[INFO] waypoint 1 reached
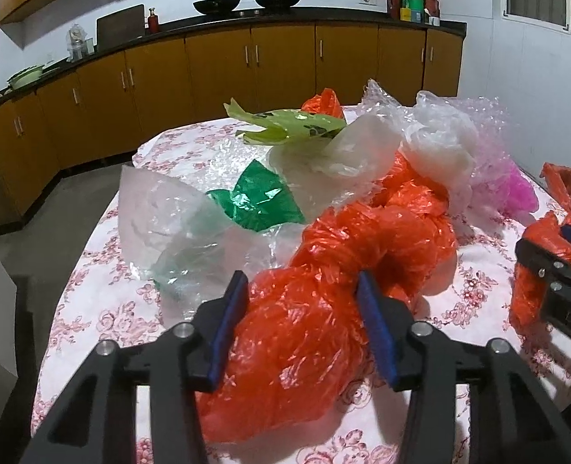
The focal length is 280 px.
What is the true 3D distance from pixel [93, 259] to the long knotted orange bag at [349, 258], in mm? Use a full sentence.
The distance separating pixel [93, 259] and the long knotted orange bag at [349, 258] is roughly 231mm.
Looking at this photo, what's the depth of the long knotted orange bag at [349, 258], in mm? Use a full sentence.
Relative to the camera, the long knotted orange bag at [349, 258] sits at a depth of 113mm.
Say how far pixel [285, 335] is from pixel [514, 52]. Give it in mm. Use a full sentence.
Pixel [514, 52] lies at a distance from pixel [285, 335] of about 2025mm.
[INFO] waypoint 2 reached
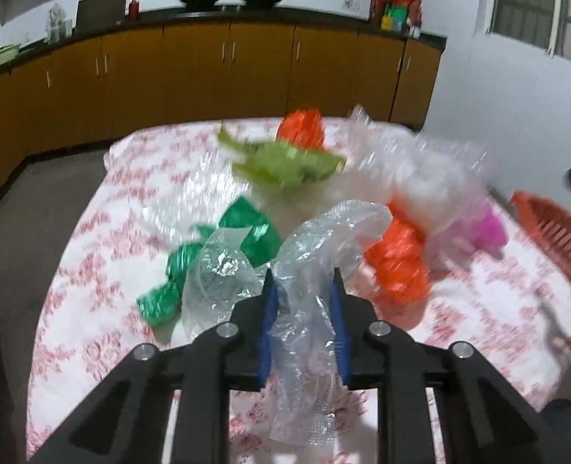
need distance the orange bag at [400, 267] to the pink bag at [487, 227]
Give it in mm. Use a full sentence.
In the real scene, the orange bag at [400, 267] and the pink bag at [487, 227] are separated by 142mm, point to point.
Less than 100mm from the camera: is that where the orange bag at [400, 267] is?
No.
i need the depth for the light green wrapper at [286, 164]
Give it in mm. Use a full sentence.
Relative to the camera, the light green wrapper at [286, 164] sits at a depth of 172mm.
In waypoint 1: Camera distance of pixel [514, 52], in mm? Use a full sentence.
Measured from the camera, pixel [514, 52] is 988mm away.
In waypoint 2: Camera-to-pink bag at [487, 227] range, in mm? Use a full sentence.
As far as I can tell, the pink bag at [487, 227] is 235mm from the camera.
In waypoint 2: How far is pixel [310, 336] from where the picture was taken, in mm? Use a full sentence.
Pixel [310, 336] has a depth from the camera of 98mm.
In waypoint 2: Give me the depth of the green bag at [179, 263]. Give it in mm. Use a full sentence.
The depth of the green bag at [179, 263] is 175mm.
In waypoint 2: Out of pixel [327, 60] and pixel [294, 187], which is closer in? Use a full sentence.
Measured from the camera, the closer of pixel [327, 60] and pixel [294, 187] is pixel [294, 187].
